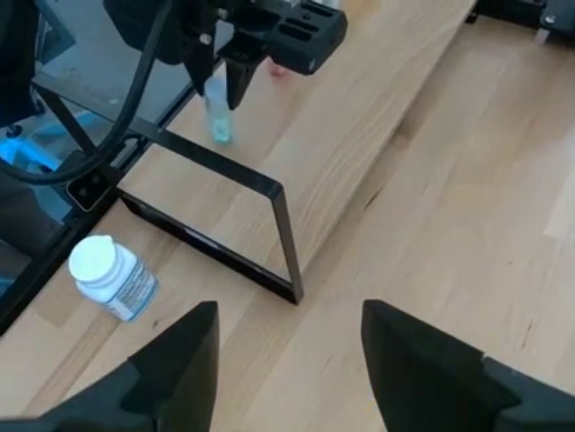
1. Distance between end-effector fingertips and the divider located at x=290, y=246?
roughly 18.4 cm
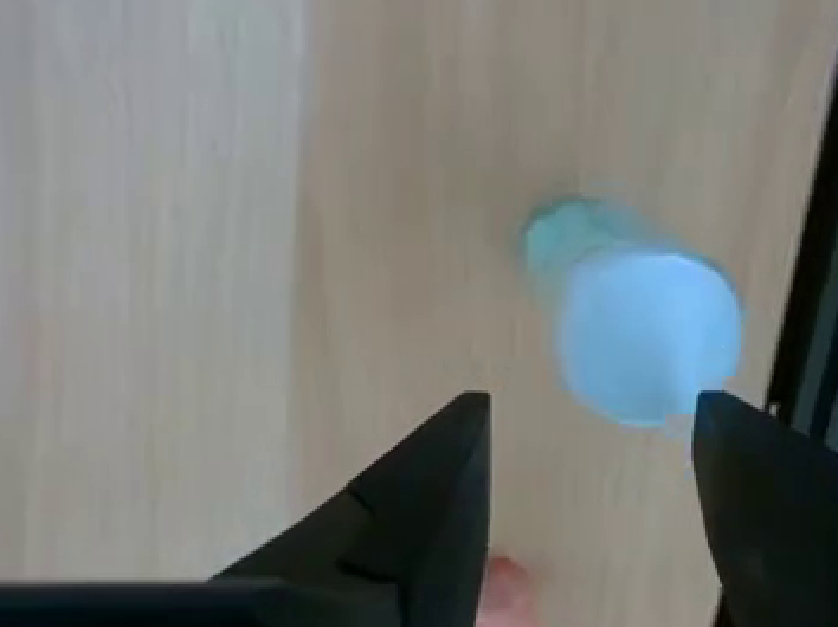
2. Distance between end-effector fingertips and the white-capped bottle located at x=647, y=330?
roughly 1.7 cm
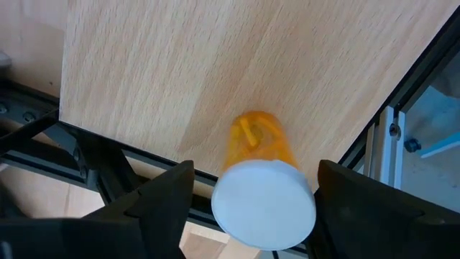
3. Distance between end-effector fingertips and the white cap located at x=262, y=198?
roughly 1.7 cm
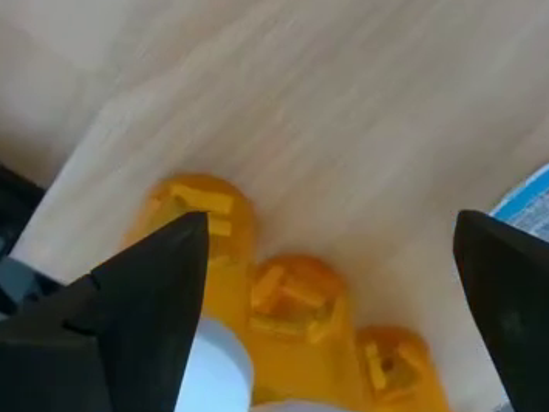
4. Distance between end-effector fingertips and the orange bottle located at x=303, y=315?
roughly 6.1 cm
